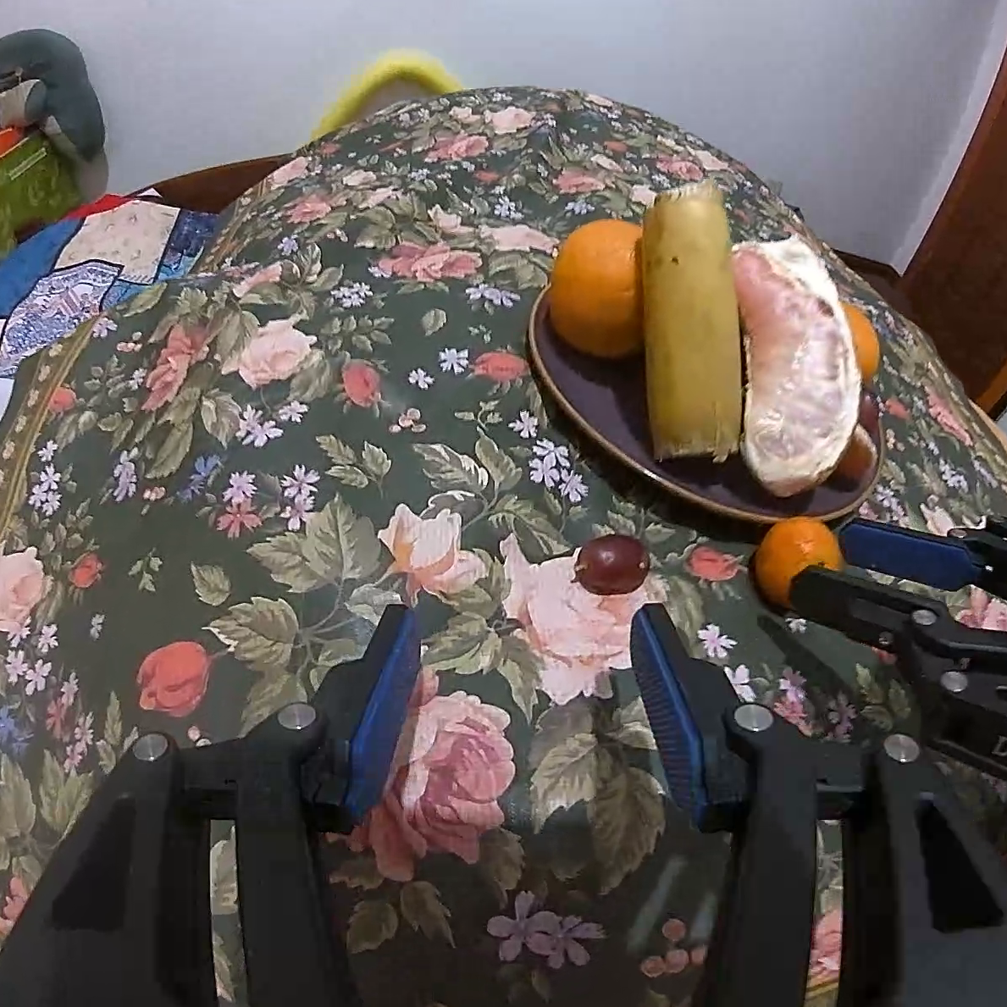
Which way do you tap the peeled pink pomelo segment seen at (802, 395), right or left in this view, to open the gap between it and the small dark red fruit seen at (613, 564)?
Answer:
right
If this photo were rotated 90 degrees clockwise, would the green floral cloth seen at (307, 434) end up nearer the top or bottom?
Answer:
top
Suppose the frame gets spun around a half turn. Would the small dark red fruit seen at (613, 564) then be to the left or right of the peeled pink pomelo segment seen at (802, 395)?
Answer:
right
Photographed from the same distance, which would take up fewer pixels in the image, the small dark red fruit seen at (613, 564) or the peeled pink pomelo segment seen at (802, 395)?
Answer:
the small dark red fruit
